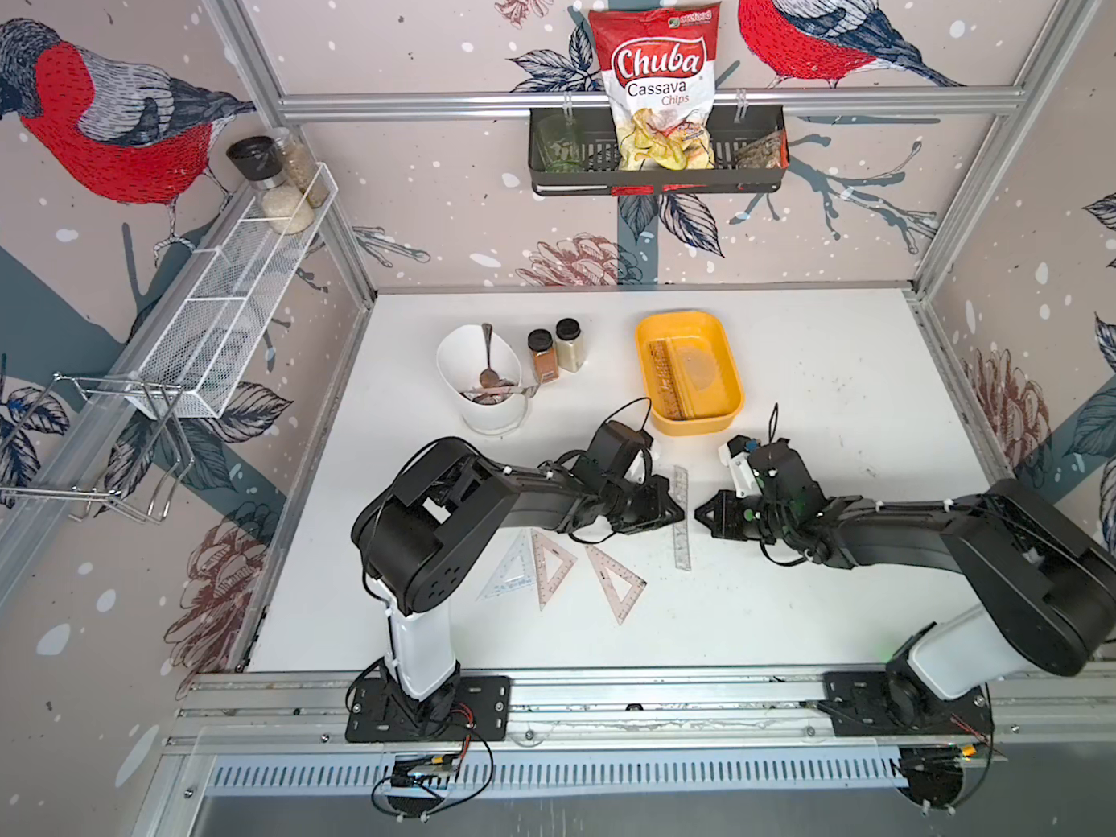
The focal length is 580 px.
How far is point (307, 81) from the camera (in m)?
0.944
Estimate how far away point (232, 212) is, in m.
0.842
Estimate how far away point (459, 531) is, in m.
0.493
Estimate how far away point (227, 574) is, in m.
0.841
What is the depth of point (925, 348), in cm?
112.9
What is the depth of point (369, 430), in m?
1.012
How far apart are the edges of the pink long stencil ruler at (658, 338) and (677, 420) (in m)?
0.175
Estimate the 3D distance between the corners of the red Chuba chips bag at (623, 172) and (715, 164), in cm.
14.3
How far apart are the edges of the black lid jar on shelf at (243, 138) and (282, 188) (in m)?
0.084
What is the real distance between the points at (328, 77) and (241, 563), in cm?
75.4
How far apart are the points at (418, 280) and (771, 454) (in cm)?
86.3
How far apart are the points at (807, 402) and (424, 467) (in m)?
0.744
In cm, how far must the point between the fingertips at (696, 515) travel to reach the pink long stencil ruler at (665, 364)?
29.4
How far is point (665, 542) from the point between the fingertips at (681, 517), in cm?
4.5
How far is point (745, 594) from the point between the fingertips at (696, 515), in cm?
12.9
